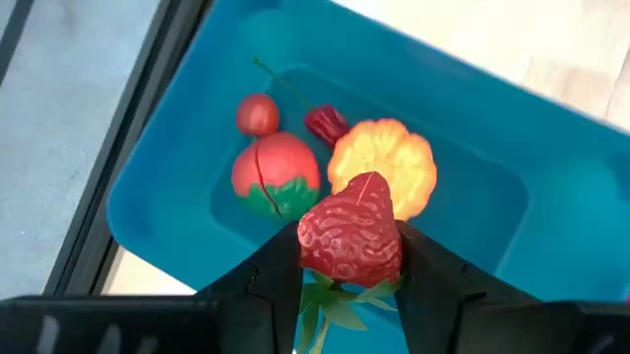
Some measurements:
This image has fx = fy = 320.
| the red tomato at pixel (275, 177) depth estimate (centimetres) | 14.5 |
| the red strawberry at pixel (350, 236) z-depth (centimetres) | 8.3 |
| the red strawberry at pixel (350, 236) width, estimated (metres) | 0.027 |
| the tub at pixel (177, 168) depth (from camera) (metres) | 0.145 |
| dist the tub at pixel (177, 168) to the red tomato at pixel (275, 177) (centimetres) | 4.5 |
